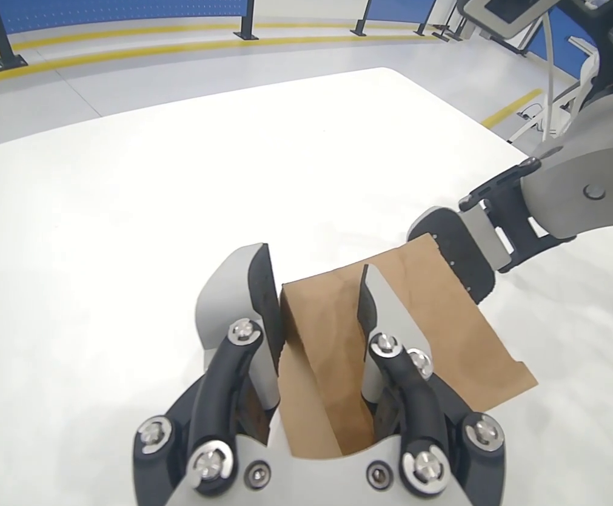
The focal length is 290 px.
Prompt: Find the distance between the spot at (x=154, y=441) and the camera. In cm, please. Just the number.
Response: 6.8

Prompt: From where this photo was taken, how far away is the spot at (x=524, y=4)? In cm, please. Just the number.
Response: 11.1

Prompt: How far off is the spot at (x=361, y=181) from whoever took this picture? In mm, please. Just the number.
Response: 354

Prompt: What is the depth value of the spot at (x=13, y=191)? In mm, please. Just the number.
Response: 237

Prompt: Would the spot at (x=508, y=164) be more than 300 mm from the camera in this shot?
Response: Yes

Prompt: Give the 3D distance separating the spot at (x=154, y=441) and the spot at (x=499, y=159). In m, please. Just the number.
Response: 0.598

